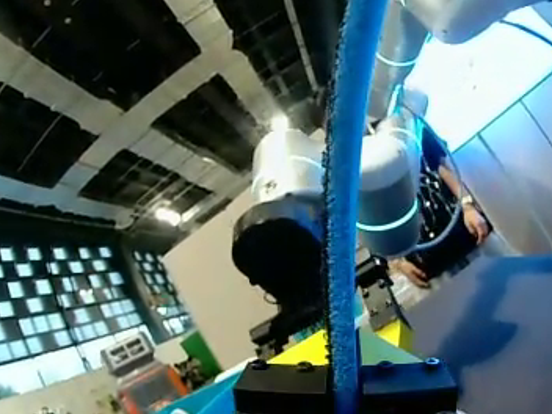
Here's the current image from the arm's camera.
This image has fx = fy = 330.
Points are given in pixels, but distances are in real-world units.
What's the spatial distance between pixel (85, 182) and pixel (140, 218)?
Around 227 cm.
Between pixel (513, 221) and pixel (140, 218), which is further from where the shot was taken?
It's pixel (140, 218).
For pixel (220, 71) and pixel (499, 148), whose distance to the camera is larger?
Pixel (220, 71) is the farther one.
